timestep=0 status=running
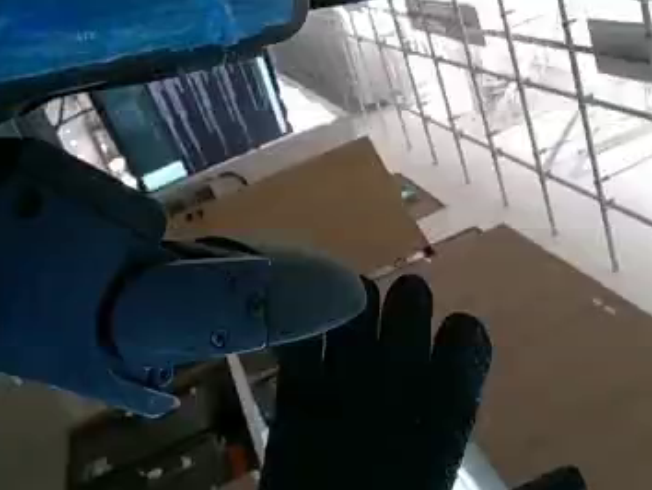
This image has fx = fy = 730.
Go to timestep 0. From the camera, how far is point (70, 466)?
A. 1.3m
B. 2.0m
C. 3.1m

C.

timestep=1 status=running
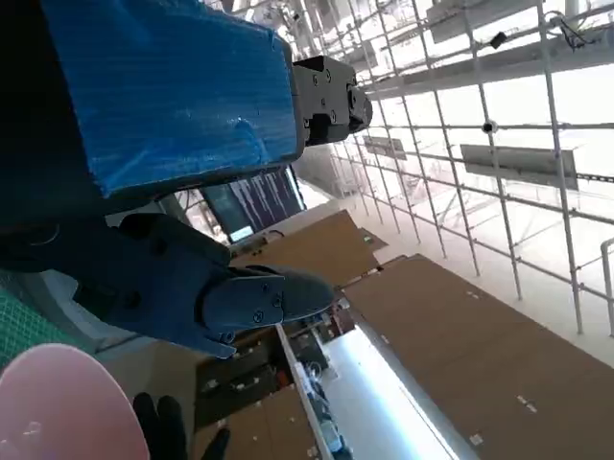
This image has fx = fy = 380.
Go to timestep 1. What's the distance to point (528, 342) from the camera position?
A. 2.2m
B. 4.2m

A.

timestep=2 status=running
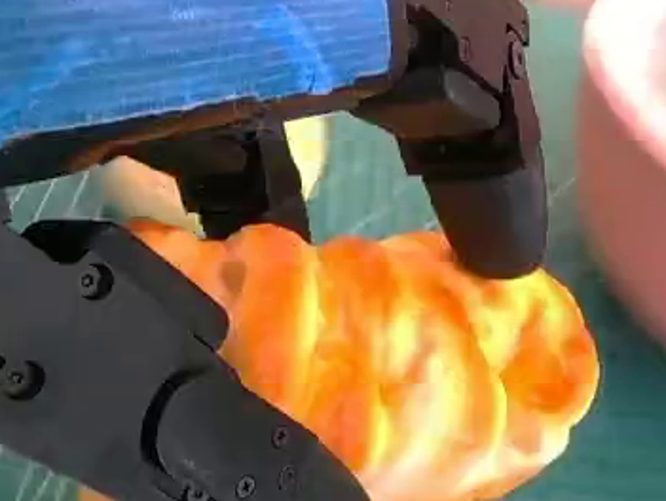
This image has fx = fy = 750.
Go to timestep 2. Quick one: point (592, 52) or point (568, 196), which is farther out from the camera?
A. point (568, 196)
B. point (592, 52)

A.

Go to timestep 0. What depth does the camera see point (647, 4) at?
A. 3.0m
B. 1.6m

A.

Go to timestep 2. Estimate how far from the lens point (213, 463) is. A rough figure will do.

0.1m

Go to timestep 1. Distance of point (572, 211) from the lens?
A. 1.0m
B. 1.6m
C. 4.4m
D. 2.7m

D.

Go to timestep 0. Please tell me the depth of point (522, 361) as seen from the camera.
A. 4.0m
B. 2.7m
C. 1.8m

B.

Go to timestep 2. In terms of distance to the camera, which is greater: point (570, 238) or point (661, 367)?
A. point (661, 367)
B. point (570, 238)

B.

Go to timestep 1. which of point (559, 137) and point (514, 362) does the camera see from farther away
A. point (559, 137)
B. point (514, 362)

A.

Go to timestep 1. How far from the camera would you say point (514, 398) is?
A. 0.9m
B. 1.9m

B.

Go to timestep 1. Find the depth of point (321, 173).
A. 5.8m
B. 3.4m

A.

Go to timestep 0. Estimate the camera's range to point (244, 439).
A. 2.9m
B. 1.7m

A.

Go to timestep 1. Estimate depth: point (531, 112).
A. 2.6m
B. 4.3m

A.

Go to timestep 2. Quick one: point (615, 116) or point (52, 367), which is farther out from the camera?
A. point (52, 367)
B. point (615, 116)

B.

